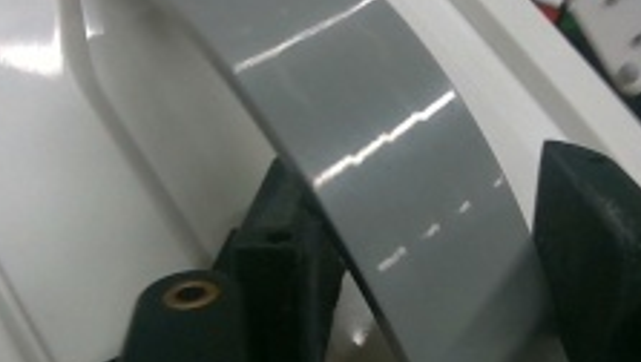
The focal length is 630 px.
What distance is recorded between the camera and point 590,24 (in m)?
0.228

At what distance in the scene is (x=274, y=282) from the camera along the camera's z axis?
0.250ft

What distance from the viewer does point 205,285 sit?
0.242ft

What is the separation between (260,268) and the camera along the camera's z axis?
0.249 feet

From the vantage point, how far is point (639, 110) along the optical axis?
0.229 metres

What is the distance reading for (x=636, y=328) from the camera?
0.075 meters

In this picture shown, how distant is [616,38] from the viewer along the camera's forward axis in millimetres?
220

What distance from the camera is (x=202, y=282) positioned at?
0.243 ft
